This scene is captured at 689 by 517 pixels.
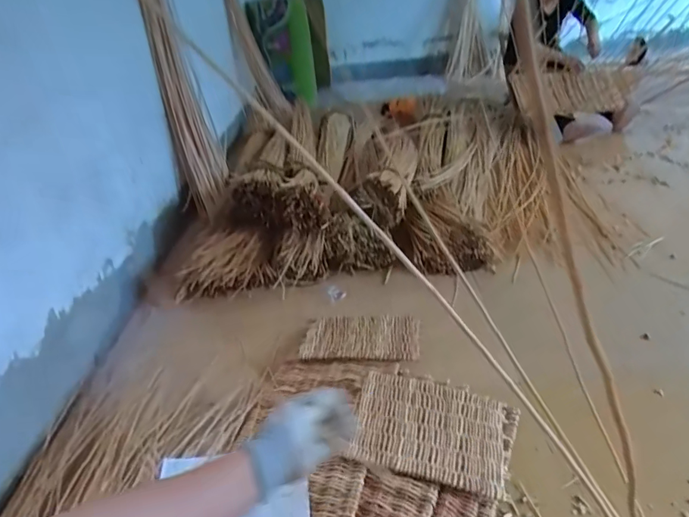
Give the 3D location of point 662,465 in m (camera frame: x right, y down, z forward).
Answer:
(0.655, 0.426, 0.947)

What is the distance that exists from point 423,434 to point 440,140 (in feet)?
6.286

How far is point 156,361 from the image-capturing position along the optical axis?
1328 mm

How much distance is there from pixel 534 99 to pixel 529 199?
3.052ft

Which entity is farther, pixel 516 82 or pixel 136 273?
pixel 516 82

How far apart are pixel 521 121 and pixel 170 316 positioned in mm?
2163

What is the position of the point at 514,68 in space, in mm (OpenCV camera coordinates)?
(957, -1068, 2584)

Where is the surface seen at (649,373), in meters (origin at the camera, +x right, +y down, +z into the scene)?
(0.764, 0.288, 1.153)

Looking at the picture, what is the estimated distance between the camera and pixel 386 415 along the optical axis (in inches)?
40.93

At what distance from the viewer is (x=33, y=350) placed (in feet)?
3.627

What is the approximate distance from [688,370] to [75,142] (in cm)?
157.4

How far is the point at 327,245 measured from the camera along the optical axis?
165.4cm

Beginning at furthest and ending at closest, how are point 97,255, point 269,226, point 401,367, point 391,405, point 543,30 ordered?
1. point 543,30
2. point 269,226
3. point 97,255
4. point 401,367
5. point 391,405

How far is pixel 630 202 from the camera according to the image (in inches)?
74.07

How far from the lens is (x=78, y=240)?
122.5cm

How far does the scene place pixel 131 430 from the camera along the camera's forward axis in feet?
3.616

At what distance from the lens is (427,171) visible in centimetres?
196.2

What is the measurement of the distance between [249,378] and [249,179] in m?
0.796

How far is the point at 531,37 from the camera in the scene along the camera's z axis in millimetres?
2523

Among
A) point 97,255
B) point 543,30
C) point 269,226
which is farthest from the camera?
point 543,30

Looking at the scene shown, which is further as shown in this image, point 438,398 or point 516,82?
point 516,82

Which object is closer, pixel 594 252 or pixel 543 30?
pixel 594 252

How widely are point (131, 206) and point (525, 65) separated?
87.16 inches
